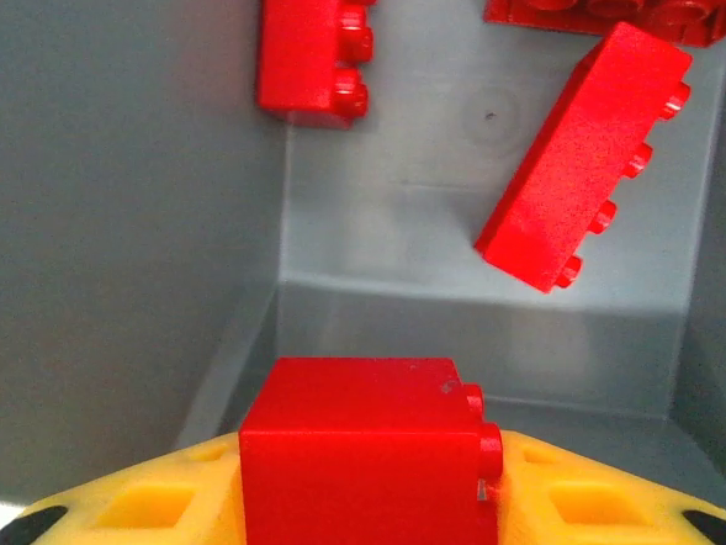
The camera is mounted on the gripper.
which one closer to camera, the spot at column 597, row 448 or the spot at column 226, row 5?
the spot at column 226, row 5
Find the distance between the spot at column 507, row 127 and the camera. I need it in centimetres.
14.8 cm
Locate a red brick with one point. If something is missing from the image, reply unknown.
column 365, row 464
